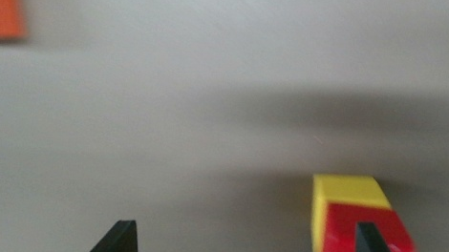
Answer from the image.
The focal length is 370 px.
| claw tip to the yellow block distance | 14 cm. |
